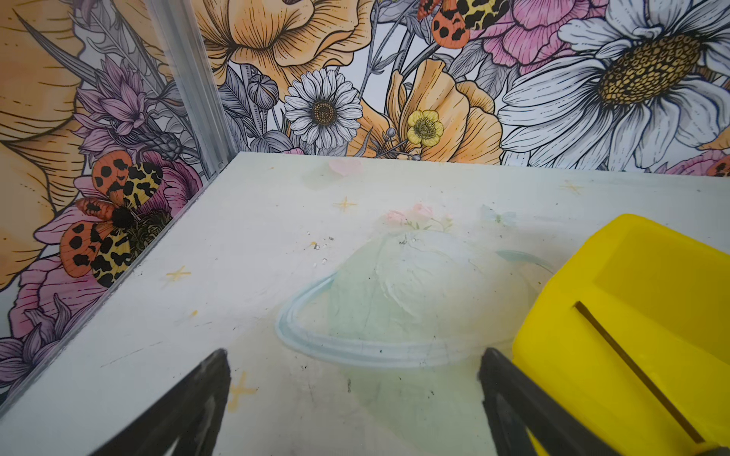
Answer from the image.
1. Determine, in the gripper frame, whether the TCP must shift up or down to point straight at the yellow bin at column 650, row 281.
down
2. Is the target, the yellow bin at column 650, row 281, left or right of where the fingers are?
right
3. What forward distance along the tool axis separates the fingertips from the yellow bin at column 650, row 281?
0.101 m
